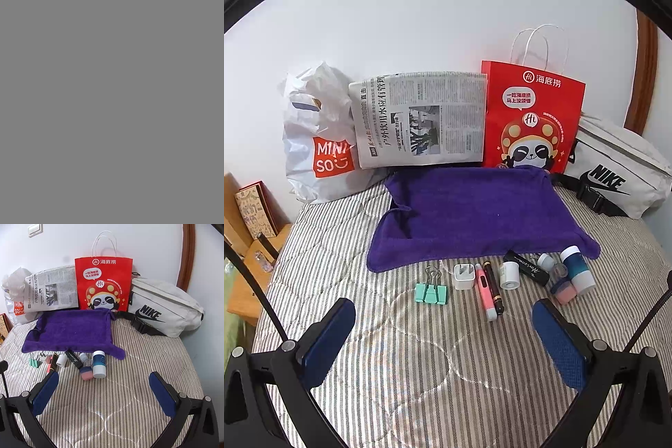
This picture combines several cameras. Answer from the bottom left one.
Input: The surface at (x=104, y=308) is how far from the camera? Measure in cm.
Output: 46.3 cm.
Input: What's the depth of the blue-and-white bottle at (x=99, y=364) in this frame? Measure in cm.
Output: 27.9 cm.
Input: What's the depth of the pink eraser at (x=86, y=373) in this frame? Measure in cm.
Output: 27.2 cm.
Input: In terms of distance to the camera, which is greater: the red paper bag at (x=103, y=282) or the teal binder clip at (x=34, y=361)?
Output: The red paper bag.
